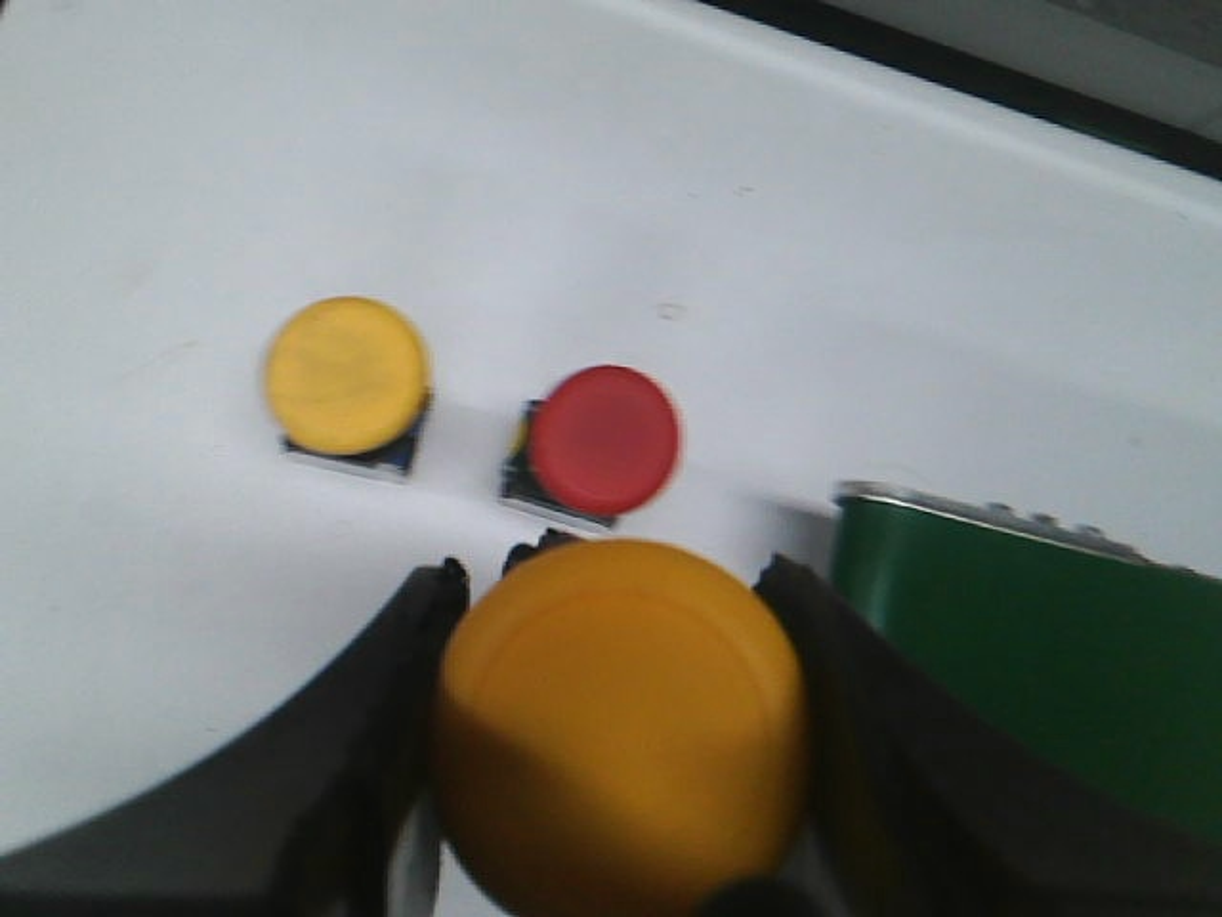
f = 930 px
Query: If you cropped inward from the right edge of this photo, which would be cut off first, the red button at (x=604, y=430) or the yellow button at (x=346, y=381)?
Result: the red button
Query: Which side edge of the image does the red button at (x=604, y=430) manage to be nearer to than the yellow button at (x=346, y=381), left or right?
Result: right
